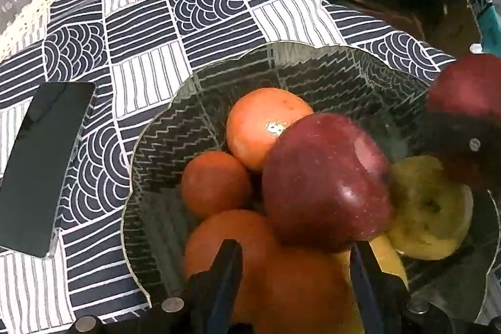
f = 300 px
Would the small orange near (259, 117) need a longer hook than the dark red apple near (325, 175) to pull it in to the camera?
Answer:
Yes
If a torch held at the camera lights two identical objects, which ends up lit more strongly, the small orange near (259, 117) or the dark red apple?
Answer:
The dark red apple
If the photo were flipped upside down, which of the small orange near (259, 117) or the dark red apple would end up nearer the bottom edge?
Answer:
The small orange
